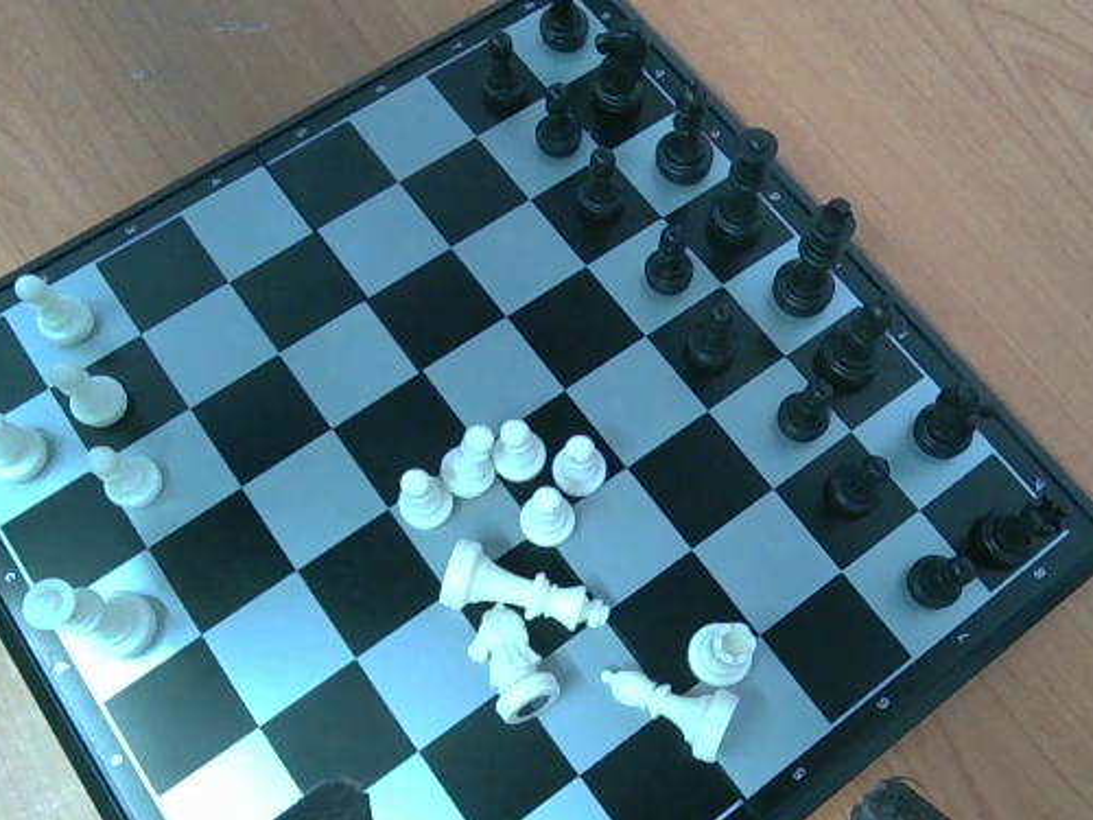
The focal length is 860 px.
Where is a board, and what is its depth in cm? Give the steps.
Location: (381, 278)
Endpoints: (94, 797), (808, 194)
Apparent size = sqrt((808 - 94)**2 + (797 - 194)**2) = 935 px
Real size ~ 28.3 cm
Depth = focal length * real size / apparent size = 860 * 28.3 / 935 = 26.0 cm
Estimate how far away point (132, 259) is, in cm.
27.5
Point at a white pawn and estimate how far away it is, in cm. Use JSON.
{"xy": [66, 318], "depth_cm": 25.9}
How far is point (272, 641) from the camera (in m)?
0.24
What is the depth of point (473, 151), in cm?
28.9
